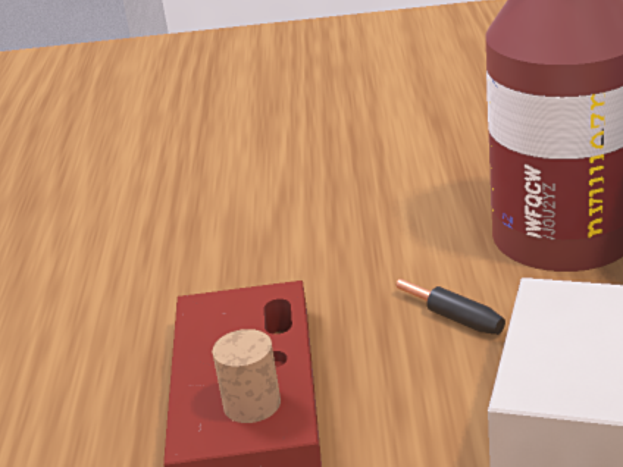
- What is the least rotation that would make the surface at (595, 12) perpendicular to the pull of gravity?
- About 56 deg.
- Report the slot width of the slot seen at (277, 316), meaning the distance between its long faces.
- About 10 mm.
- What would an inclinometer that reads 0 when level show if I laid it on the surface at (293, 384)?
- About 0 deg.
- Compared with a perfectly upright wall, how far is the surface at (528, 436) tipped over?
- About 0 deg.
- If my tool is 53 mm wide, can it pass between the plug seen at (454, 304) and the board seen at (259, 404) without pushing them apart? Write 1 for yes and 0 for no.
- 0
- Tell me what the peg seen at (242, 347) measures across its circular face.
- About 19 mm.
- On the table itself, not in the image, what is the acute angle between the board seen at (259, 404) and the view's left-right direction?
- About 87 deg.
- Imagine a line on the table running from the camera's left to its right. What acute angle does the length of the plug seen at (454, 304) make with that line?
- About 44 deg.
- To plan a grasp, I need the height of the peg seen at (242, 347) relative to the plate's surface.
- About 23 mm.
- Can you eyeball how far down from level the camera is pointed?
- About 31 deg.
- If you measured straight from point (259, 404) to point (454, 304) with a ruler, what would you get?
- About 91 mm.
